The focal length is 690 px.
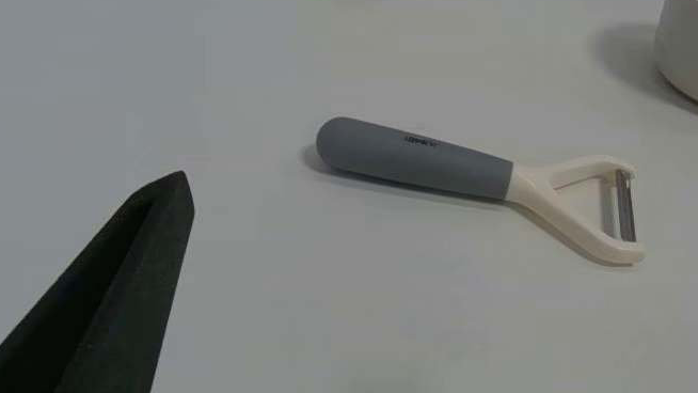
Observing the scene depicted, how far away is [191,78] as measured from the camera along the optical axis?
370 millimetres

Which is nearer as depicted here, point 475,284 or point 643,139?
point 475,284

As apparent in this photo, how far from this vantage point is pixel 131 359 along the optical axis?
0.302 feet

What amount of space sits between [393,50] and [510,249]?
17.4 centimetres

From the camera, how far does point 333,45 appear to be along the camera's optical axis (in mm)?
408

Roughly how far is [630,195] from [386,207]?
0.111m

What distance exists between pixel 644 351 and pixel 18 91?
308mm

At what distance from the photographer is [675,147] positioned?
1.119 ft

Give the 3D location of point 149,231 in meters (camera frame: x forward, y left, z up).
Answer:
(0.102, 0.028, -0.005)

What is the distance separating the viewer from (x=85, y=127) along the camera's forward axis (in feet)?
1.081

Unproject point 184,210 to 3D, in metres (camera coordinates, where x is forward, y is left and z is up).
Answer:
(0.118, 0.027, -0.003)

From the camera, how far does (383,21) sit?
1.438 feet

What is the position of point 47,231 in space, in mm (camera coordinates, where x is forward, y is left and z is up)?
(275, 115, -14)

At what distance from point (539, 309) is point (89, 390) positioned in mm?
200

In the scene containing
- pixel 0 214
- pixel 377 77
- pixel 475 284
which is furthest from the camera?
pixel 377 77

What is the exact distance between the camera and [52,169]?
30.5 cm

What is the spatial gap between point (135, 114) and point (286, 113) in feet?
0.234

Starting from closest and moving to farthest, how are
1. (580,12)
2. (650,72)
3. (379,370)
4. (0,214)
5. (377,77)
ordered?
(379,370)
(0,214)
(377,77)
(650,72)
(580,12)

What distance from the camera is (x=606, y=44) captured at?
1.421ft

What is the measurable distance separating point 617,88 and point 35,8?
0.343 m

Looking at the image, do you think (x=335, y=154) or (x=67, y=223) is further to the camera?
(x=335, y=154)

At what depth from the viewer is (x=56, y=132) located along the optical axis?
32.5cm
